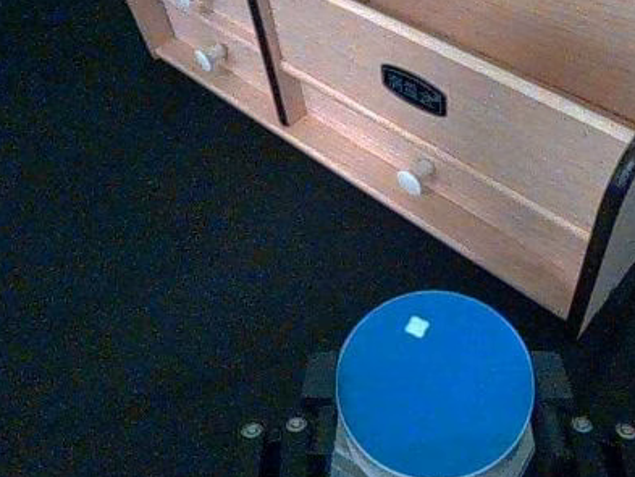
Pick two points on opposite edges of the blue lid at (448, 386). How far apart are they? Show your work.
Actual size: about 4.6 cm
Opposite edges: (336, 386), (534, 386)
Size in the image = 534 - 336 = 198 px
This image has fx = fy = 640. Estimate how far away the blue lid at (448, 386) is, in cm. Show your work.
Depth = focal length * actual size / size in the image = 640 * 4.6 / 198 = 14.9 cm
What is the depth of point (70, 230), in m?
0.283
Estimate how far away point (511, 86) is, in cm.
19.4
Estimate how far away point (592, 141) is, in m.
0.185
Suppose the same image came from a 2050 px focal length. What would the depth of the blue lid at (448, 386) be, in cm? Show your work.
Depth = focal length * actual size / size in the image = 2050 * 4.6 / 198 = 47.6 cm
